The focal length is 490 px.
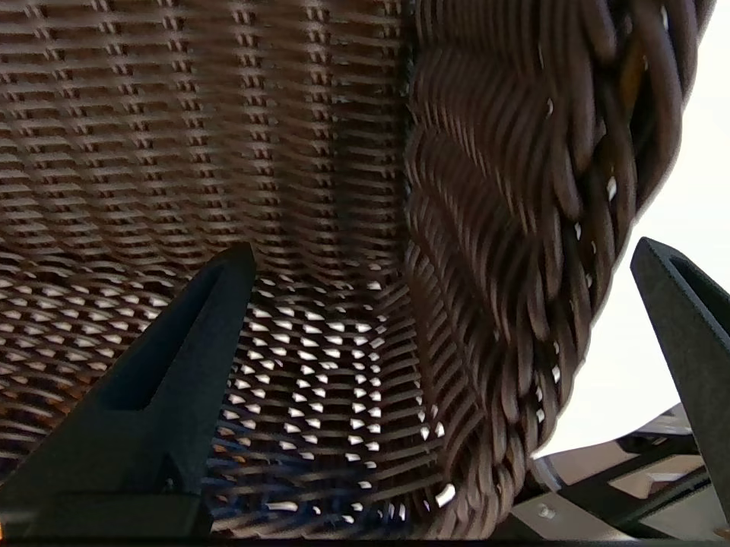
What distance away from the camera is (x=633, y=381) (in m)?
0.266

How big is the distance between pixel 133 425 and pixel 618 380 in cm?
26.4

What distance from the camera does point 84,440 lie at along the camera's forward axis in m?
0.074

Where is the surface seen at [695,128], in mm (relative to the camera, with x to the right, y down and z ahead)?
(146, -65, 207)

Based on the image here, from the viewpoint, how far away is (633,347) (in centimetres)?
25.7

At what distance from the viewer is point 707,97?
0.199m

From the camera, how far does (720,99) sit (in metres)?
0.199

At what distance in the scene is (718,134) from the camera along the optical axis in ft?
0.679

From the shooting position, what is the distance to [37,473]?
7.0 cm

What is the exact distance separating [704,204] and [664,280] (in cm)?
15.7

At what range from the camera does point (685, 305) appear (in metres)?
0.096

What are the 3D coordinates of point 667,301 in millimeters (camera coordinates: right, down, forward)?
(67, 6, 103)

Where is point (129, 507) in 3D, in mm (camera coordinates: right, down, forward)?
(-30, 30, 65)

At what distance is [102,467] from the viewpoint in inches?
2.78

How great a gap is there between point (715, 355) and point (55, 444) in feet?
0.365
